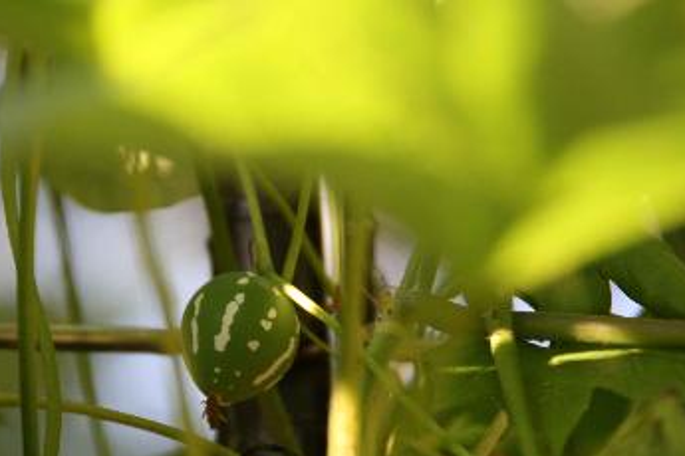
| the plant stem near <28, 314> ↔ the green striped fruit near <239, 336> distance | 5.2 cm. |
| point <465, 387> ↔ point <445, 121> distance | 22.6 cm. |
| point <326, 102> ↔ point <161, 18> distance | 2.7 cm. |
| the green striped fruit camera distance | 56.7 cm. |
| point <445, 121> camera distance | 36.7 cm. |
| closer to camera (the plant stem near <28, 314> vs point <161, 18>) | Point <161, 18>. |
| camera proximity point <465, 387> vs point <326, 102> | Point <326, 102>. |
